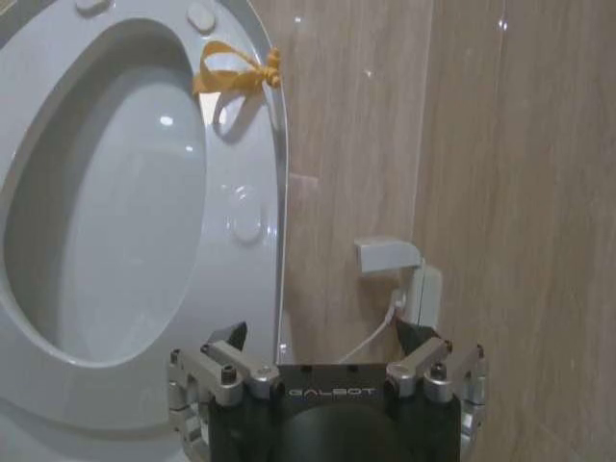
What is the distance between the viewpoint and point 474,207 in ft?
1.589

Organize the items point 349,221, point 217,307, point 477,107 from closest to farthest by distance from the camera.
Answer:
point 217,307 < point 477,107 < point 349,221

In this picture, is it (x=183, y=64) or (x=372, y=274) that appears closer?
(x=183, y=64)

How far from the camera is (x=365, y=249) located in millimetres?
549

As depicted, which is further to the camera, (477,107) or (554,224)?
(477,107)

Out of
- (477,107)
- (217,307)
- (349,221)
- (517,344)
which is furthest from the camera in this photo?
(349,221)

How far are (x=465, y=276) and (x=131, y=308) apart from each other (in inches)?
18.57

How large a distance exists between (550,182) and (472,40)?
279 millimetres

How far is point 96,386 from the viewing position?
1.000 feet

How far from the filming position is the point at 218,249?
306 millimetres

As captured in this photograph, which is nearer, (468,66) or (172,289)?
(172,289)

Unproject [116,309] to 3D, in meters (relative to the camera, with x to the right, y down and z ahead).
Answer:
(-0.220, 0.063, 0.351)

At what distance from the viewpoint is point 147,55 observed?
0.389 m

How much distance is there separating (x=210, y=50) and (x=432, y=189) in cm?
50.7

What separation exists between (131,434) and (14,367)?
0.389 feet

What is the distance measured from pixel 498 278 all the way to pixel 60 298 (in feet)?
1.734

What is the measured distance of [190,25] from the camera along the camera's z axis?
0.366 metres

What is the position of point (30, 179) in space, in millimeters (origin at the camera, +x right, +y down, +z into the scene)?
(-294, -44, 324)

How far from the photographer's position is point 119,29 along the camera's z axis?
367 mm

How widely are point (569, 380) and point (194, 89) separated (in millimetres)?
446

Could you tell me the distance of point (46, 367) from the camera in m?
0.297

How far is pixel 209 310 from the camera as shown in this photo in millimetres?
299

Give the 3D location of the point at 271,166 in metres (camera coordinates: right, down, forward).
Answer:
(-0.041, -0.055, 0.332)
